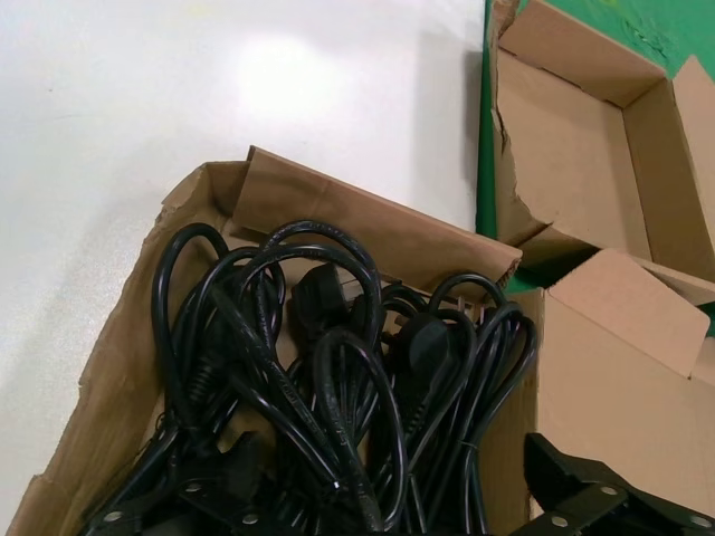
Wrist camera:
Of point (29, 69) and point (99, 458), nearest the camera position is point (99, 458).
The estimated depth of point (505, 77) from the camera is 414 millimeters.
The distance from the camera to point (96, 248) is 240 millimeters.
